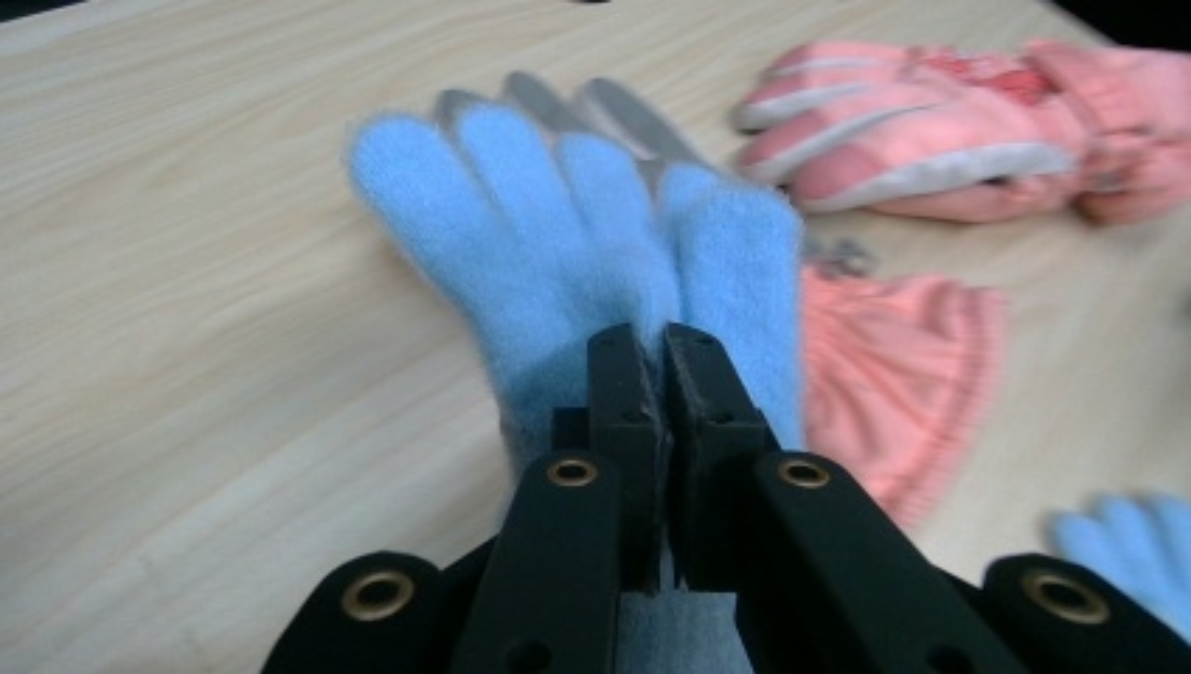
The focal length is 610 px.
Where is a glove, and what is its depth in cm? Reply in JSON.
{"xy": [928, 133], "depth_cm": 22.8}
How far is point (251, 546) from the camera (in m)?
0.173
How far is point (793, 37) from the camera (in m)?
0.323
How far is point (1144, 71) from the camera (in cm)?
26.1
